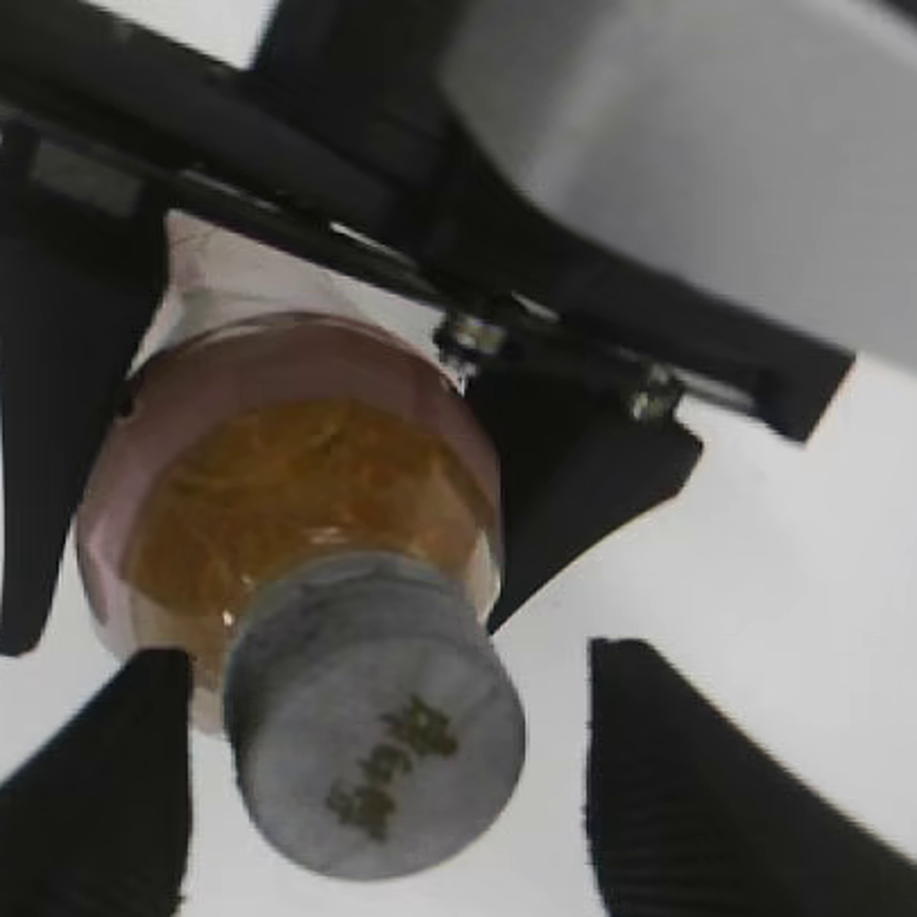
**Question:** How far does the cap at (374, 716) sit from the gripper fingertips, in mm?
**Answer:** The fingertips are 18 mm from the cap at (374, 716).

